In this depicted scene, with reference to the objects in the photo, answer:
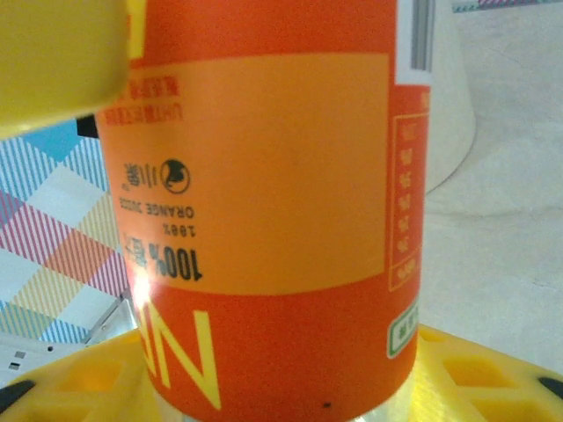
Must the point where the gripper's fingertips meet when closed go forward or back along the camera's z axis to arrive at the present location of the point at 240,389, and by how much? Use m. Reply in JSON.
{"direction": "back", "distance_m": 0.035}

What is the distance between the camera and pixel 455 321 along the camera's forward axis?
12.73 inches

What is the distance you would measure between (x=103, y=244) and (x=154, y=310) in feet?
2.24

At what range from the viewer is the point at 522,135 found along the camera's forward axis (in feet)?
1.26

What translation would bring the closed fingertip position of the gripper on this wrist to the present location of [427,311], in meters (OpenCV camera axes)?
(0.148, 0.064, 0.251)

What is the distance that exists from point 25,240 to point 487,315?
692mm

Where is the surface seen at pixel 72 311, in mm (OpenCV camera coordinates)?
(-409, 199, 685)

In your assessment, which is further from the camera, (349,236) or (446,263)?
(446,263)

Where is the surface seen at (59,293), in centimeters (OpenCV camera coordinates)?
(-41.9, 15.6, 65.8)

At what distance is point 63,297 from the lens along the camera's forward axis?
665mm

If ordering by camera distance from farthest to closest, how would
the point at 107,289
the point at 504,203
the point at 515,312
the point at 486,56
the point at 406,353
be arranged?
the point at 107,289 > the point at 486,56 > the point at 504,203 > the point at 515,312 > the point at 406,353

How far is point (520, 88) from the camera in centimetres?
42.1

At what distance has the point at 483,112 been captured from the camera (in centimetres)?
43.3

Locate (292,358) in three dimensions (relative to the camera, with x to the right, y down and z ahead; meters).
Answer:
(0.002, 0.024, 0.056)

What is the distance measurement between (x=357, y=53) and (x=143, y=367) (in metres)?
0.07

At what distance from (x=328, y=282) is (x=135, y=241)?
3.4 cm

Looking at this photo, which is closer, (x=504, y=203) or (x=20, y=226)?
(x=504, y=203)

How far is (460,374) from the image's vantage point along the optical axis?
0.209 feet

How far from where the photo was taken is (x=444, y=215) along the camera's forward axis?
1.274 ft

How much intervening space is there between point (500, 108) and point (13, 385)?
0.51 meters

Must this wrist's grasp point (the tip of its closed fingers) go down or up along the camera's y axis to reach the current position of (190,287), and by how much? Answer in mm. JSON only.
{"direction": "up", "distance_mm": 23}

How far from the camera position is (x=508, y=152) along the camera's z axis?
0.38 metres

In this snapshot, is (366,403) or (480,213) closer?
(366,403)

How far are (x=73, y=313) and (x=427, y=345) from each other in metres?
0.77

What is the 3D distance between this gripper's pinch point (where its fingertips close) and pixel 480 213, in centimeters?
34.9

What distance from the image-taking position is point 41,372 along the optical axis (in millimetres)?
66

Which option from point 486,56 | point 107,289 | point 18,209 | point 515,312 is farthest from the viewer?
point 107,289
